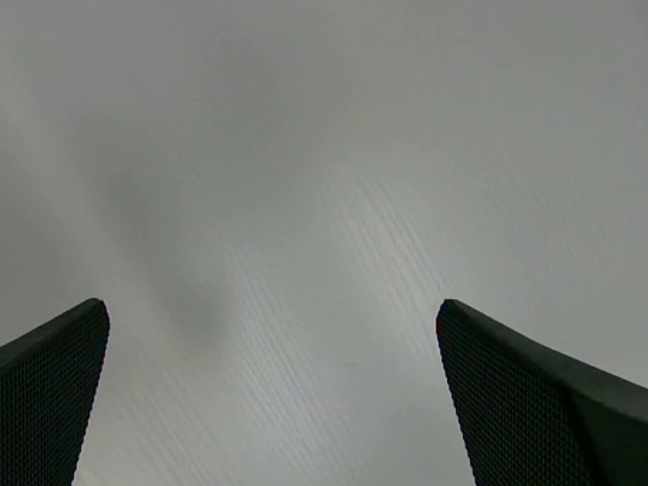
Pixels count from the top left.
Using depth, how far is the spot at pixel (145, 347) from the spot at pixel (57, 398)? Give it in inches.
8.0 in
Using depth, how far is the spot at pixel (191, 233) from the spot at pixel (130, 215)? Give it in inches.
1.4 in
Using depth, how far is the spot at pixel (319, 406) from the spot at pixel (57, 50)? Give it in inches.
10.0 in
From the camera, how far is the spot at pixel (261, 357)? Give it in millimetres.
328 mm
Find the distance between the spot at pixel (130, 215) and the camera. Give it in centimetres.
30.9 cm
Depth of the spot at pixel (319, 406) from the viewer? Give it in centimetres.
33.8 cm
